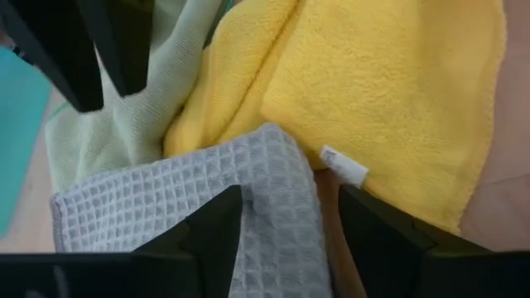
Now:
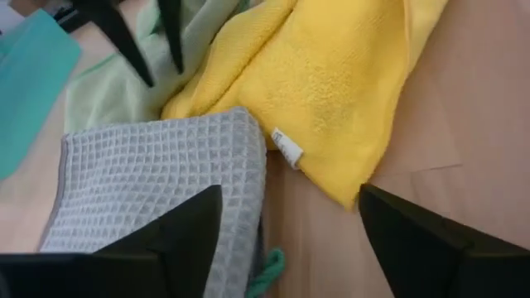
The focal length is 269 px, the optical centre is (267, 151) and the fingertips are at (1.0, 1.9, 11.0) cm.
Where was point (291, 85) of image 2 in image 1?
[334, 86]
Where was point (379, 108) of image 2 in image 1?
[460, 96]
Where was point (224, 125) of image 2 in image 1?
[254, 149]
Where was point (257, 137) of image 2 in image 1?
[299, 159]
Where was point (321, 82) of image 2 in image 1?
[373, 75]
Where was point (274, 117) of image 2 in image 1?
[319, 131]
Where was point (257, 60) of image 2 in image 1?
[275, 61]
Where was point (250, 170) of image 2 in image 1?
[299, 206]
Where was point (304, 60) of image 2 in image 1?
[343, 51]
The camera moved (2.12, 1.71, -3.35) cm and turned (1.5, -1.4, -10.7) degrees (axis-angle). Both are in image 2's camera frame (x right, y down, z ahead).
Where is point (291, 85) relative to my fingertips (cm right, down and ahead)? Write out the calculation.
Match in image 1: (334, 86)
Lens distortion: small
With the camera's turn undone = (334, 86) rotated by (-1.5, 1.4, 10.7) degrees = (351, 107)
Disparity in x = 351 - 291 = 60 px
Pixels from centre = 351 - 267 = 84 px
Depth = (focal length * move right - pixels from centre * move ahead) / disparity = (269 * 2.12 - 84 * (-3.35)) / 60 = (570.28 - (-281.4)) / 60 = 851.68 / 60 = 14.2 cm
Right of the camera = (x - centre x) * depth / focal length = (291 - 267) * 14.2 / 269 = 1.3 cm
Down from the camera = (y - centre y) * depth / focal length = (85 - 151) * 14.2 / 269 = -3.5 cm
From the fingertips = (right, down, depth) - fingertips = (1.3, -3.5, 14.2) - (1.0, 1.9, 11.0) = (0.3, -5.4, 3.2) cm
Is that point where the fingertips would close? no
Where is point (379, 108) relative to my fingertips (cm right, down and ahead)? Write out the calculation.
Match in image 1: (460, 96)
Lens distortion: small
With the camera's turn undone = (460, 96) rotated by (-1.5, 1.4, 10.7) degrees = (476, 140)
Disparity in x = 476 - 379 = 97 px
Pixels from centre = 476 - 267 = 209 px
Depth = (focal length * move right - pixels from centre * move ahead) / disparity = (269 * 2.12 - 209 * (-3.35)) / 97 = (570.28 - (-700.15)) / 97 = 1270.43 / 97 = 13.1 cm
Right of the camera = (x - centre x) * depth / focal length = (379 - 267) * 13.1 / 269 = 5.5 cm
Down from the camera = (y - centre y) * depth / focal length = (108 - 151) * 13.1 / 269 = -2.1 cm
From the fingertips = (right, down, depth) - fingertips = (5.5, -2.1, 13.1) - (1.0, 1.9, 11.0) = (4.5, -4.0, 2.1) cm
Is that point where the fingertips would close? no
